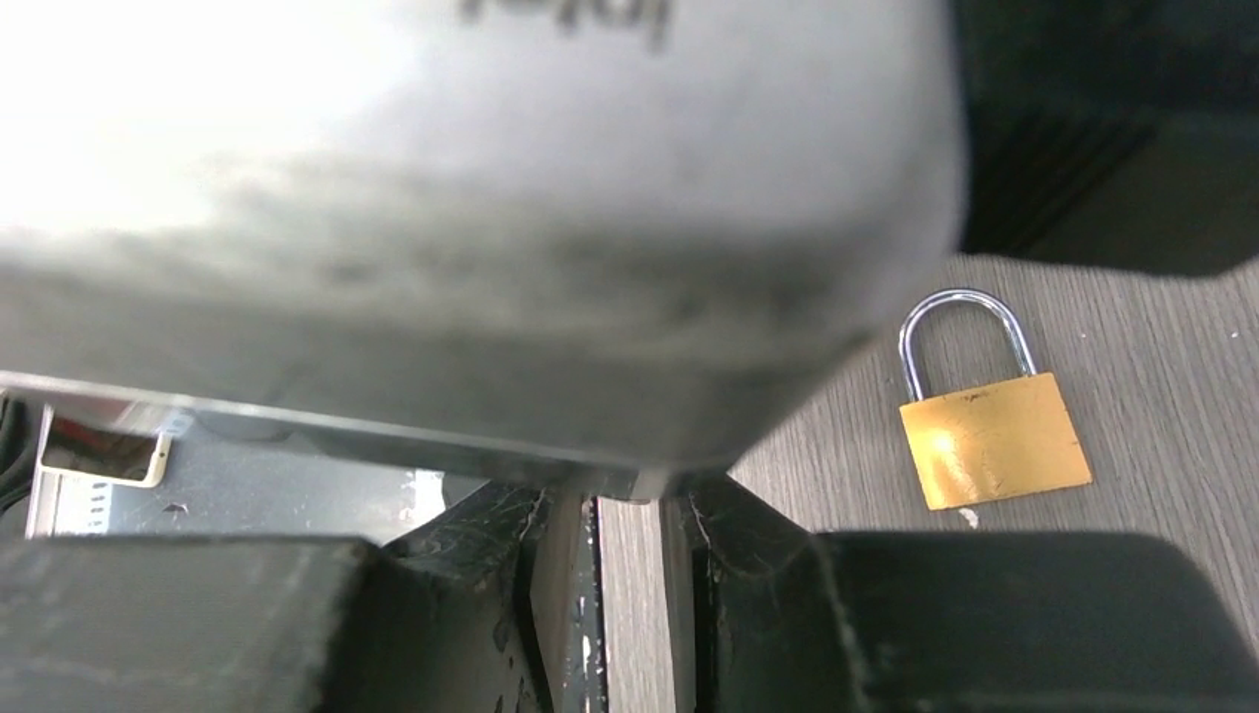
the brass padlock located at 993,444 real-world length: 0.10 m
